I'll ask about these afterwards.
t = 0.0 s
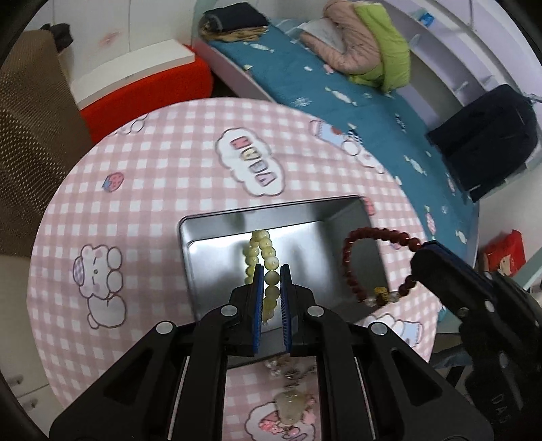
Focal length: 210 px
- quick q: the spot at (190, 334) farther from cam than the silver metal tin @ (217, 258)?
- no
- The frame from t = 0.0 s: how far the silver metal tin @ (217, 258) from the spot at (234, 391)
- approximately 130 mm
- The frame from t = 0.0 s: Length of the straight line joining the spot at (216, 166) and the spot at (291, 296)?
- approximately 164 mm
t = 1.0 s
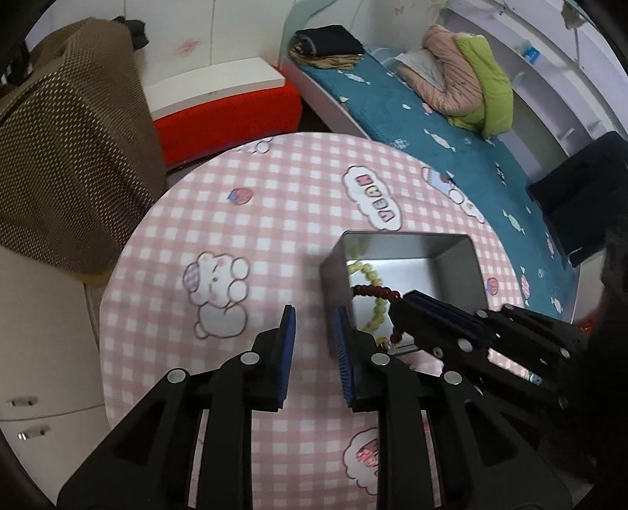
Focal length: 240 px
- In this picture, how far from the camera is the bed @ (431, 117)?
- approximately 954 mm
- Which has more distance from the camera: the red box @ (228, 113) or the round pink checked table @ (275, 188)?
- the red box
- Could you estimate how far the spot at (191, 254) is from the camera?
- approximately 210 mm
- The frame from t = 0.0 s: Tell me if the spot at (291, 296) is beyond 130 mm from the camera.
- no
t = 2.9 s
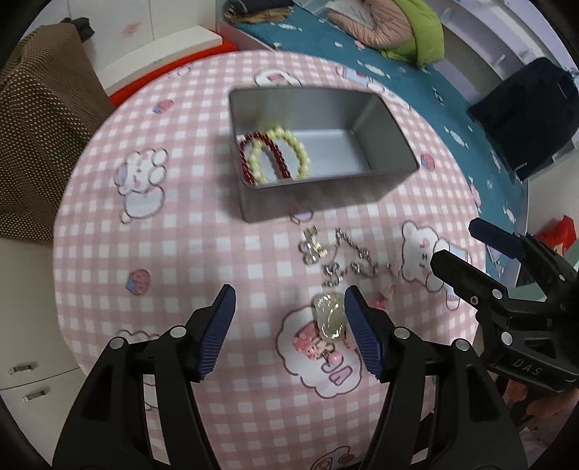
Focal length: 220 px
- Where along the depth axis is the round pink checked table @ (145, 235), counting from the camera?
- approximately 168 mm
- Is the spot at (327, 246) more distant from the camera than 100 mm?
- yes
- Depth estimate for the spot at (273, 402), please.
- approximately 150 mm
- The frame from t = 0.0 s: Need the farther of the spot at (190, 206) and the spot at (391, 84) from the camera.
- the spot at (391, 84)
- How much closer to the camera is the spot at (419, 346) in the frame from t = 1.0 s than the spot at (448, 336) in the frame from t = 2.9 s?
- 88 mm
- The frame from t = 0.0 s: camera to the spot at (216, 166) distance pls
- approximately 210 mm
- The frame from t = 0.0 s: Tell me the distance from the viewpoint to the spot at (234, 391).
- approximately 139 mm
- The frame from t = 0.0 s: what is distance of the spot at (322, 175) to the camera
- approximately 247 mm
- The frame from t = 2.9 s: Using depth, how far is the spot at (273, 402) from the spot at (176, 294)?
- approximately 124 mm
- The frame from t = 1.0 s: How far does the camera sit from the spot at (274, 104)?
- approximately 930 mm
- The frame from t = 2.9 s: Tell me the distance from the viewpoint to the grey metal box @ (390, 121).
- approximately 175 mm
